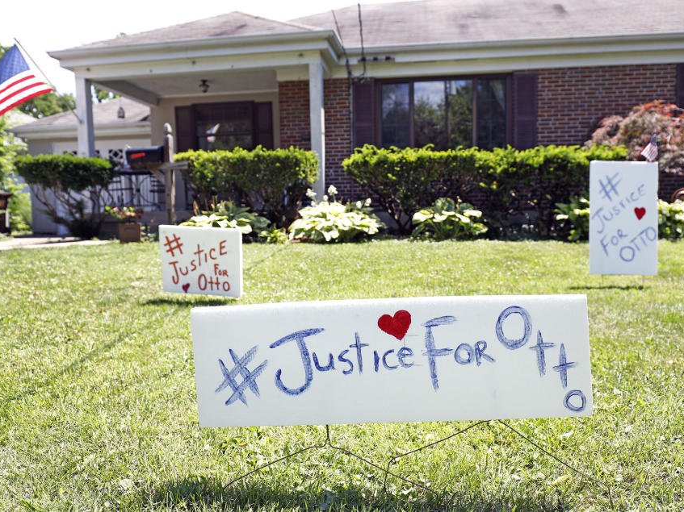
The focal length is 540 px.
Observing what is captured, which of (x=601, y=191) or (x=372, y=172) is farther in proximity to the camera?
(x=372, y=172)

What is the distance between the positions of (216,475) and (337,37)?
9693 mm

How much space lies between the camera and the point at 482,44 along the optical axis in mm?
10755

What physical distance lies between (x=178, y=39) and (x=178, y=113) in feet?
11.1

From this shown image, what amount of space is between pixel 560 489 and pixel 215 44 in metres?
10.3

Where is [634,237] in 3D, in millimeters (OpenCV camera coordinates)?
(2643, -168, 4881)

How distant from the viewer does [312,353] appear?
169 cm

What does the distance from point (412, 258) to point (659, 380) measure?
153 inches

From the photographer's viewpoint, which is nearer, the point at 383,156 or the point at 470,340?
the point at 470,340

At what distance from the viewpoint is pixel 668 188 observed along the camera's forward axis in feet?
36.0

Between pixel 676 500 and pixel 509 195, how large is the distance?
7.64 m

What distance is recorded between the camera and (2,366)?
2954mm

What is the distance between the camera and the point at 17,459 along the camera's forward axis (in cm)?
195

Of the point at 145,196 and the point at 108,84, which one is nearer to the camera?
the point at 108,84

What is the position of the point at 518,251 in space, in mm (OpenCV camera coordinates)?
(2228, -51, 6804)

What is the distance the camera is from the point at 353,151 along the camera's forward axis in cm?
1148

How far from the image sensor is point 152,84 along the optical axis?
41.5 feet

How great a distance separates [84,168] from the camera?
10.2m

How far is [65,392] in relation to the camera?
2570 millimetres

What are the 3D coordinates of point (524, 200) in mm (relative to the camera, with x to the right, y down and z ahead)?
(3050, -931, 9027)

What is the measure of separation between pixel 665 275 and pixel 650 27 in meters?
8.11

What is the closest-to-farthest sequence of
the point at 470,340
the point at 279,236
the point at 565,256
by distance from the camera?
1. the point at 470,340
2. the point at 565,256
3. the point at 279,236

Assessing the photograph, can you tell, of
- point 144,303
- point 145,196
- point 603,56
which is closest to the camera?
point 144,303
